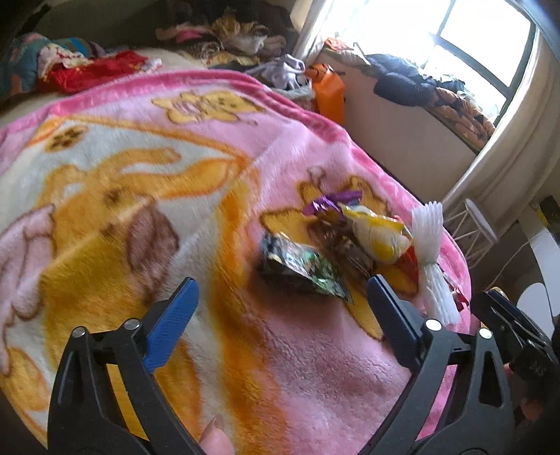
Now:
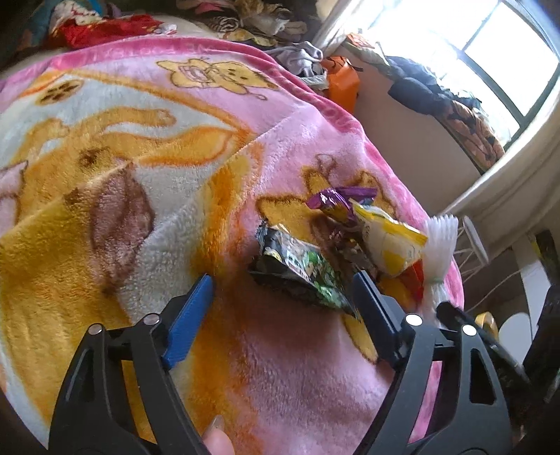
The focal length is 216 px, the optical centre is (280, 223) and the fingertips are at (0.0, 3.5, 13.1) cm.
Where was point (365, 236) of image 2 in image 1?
[355, 232]
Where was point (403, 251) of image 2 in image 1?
[387, 240]
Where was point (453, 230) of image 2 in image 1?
[438, 214]
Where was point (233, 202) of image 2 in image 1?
[242, 219]
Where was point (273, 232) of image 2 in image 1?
[274, 240]
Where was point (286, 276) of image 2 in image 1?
[285, 273]
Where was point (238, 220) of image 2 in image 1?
[247, 232]
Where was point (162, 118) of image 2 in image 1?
[169, 155]
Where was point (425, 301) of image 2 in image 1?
[420, 281]
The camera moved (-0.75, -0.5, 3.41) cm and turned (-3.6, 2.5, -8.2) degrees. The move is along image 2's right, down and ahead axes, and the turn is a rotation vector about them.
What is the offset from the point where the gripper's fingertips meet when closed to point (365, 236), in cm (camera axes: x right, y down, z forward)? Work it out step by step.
Match in image 1: (355, 232)
Lens distortion: small
With the camera's turn undone = (355, 232) rotated by (3.6, -2.5, 8.2) degrees = (343, 228)
Disparity in x = 343 - 365 = -22 px
Pixels from centre = 343 - 280 = 63 px
Depth = (focal length · move right - pixels from centre · move ahead) / disparity = (216 · (-0.75) - 63 · 3.41) / (-22) = (-162 - 214.83) / (-22) = -376.83 / (-22) = 17.1 cm
Right of the camera ≈ 7.2 cm
Down from the camera ≈ 1.1 cm
Offset = (right, down, depth) - fingertips = (7.2, 1.1, 17.1) - (0.0, 3.5, 13.1) = (7.2, -2.4, 4.0) cm
Between the fingers? no
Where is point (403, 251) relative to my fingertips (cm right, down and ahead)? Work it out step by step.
Match in image 1: (387, 240)
Lens distortion: too large to triangulate
Depth ≈ 13.4 cm
Right of the camera ≈ 8.7 cm
Down from the camera ≈ 2.0 cm
Offset = (right, down, depth) - fingertips = (8.7, 2.0, 13.4) - (0.0, 3.5, 13.1) = (8.7, -1.5, 0.3) cm
Between the fingers? no
